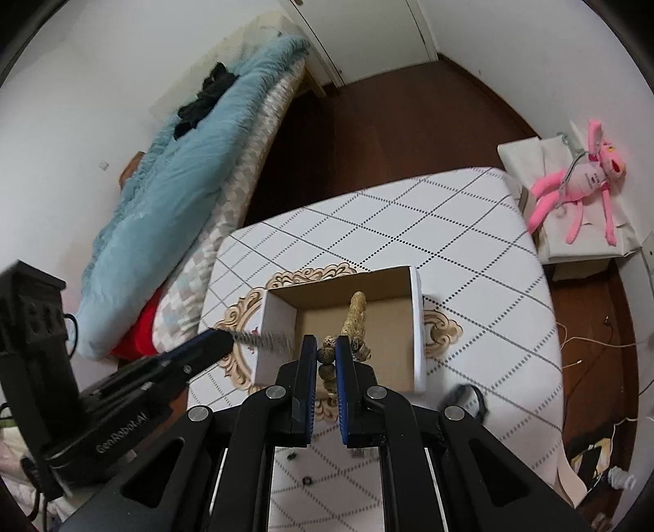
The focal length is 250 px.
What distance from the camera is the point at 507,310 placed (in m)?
0.224

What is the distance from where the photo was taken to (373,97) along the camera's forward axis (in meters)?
1.359

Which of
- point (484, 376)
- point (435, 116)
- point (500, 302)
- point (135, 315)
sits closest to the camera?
point (484, 376)

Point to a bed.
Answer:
[191, 172]

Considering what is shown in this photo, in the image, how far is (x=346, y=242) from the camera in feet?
1.204

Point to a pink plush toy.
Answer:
(580, 184)

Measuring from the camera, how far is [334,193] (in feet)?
3.573

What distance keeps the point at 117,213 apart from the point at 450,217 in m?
1.704

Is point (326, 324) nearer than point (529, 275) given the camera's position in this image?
No

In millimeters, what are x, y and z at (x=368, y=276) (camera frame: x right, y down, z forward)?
(43, -1, 254)

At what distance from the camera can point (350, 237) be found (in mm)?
367

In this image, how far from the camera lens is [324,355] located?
12.5 cm

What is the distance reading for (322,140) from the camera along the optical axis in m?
1.343

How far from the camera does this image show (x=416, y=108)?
1.126 metres

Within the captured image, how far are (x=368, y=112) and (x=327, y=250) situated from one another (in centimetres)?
135.6

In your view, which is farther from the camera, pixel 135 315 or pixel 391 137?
pixel 391 137

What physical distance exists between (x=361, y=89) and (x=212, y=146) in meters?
1.513

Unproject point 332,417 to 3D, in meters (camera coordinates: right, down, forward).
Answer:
(0.008, 0.164, 0.265)

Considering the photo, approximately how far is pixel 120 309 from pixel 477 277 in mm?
662
